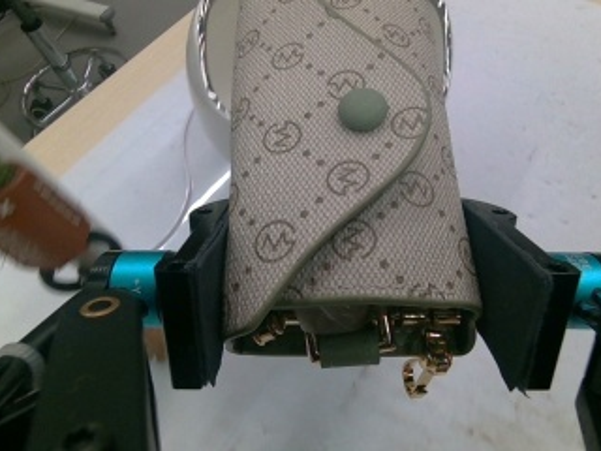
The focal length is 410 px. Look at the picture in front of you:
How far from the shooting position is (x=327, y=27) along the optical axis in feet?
0.276

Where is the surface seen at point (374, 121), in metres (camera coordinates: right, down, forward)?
(0.013, -0.019, 0.072)

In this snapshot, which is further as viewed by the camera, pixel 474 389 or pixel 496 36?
pixel 496 36

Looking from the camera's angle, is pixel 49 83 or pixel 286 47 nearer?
pixel 286 47

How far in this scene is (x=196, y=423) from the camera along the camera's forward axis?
0.198m

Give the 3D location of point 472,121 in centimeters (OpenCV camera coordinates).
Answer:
(11.8, -7.2, 27.5)

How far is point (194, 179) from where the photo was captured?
0.269 m

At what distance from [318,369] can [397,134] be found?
0.160 meters

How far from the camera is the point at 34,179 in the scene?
117 mm

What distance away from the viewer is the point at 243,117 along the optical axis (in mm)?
82

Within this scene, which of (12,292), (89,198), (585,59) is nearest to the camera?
(12,292)

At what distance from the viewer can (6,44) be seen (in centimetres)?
143.9

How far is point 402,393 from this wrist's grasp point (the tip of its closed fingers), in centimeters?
11.6

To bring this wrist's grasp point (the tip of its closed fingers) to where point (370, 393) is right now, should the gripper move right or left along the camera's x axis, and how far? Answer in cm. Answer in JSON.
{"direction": "right", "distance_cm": 2.1}

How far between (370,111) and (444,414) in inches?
6.62

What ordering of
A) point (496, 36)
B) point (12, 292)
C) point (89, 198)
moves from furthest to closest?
point (496, 36) → point (89, 198) → point (12, 292)

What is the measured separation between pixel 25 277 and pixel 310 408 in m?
0.189

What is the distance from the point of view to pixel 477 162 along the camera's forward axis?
0.258 meters

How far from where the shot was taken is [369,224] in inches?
2.80

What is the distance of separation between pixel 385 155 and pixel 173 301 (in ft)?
0.148

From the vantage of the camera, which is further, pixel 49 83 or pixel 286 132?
pixel 49 83

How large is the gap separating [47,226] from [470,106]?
265mm

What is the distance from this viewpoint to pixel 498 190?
0.806ft

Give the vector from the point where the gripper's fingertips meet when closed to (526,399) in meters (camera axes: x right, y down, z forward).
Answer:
(0.093, 0.074, 0.074)

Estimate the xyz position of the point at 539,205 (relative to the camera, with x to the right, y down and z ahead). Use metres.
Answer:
(0.143, -0.012, 0.238)

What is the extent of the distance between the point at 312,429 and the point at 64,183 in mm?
228

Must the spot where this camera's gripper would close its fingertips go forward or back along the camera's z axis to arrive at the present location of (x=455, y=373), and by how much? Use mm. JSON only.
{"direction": "forward", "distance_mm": 83}
